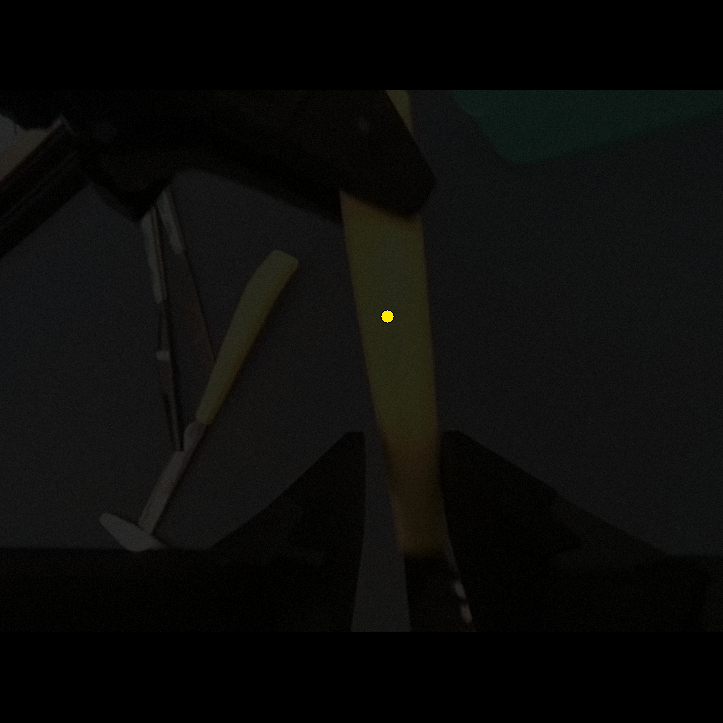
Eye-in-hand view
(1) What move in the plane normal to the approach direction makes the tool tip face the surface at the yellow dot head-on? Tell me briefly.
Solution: Slide 0.3 cm to the left and 3.0 cm up.
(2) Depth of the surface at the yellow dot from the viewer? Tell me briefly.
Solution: It's 10.3 cm away.
